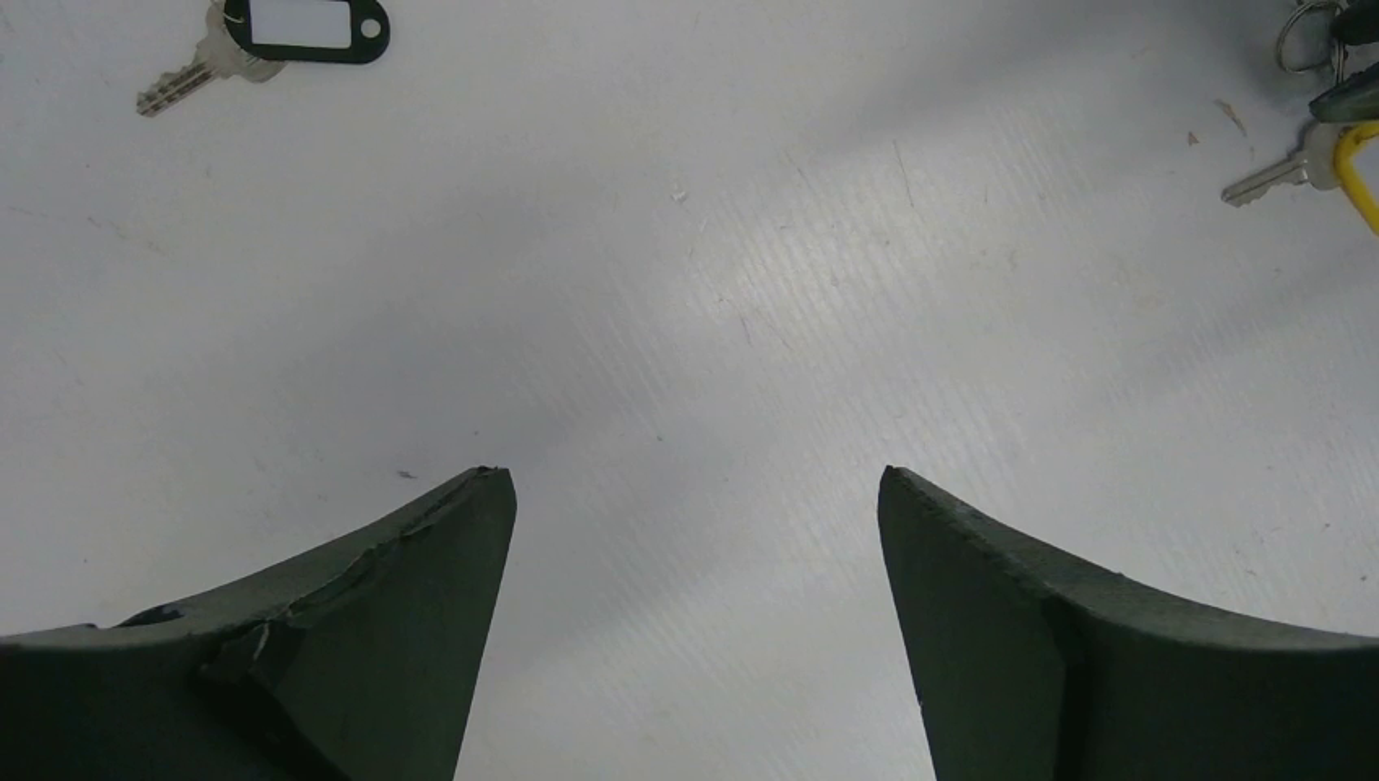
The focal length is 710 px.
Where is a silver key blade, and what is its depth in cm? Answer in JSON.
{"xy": [1243, 194], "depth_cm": 25.7}
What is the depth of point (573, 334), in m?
0.243
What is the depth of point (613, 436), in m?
0.249
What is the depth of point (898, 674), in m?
0.271
